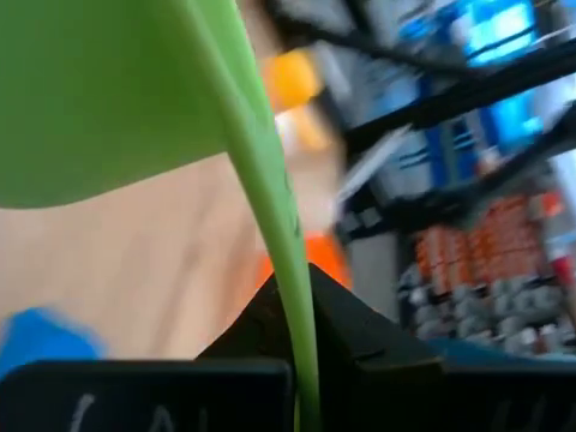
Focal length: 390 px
Question: i need the depth for the spot at (168, 184)
(in metres)
Answer: 0.29 metres

Question: For this image, determine the depth of the spot at (175, 265). (in metres)
Answer: 0.27 metres

Question: Order the spot at (477, 250) and the spot at (324, 250) by distance to the camera: which is closest?
Answer: the spot at (324, 250)

Question: Between the spot at (526, 227) and the spot at (477, 250), what's the distance in metres?
Answer: 0.46 metres

Question: What is the true 3D distance from the spot at (324, 250) to the spot at (561, 220) in metres?
Answer: 3.89 metres

Question: What depth does the camera see the spot at (561, 220) at in metres?
Answer: 3.52 metres

Question: the depth at the spot at (561, 243) in metres?
Answer: 3.37 metres

